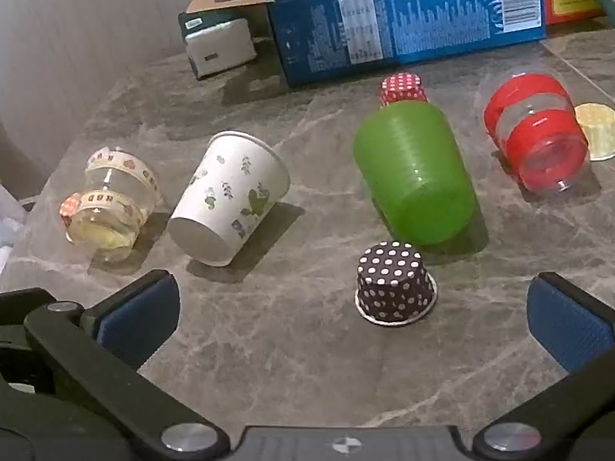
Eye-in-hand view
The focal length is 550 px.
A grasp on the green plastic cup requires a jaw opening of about 6.2 centimeters.
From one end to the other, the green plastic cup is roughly 9.8 centimeters.
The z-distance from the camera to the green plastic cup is 34.2 centimeters.
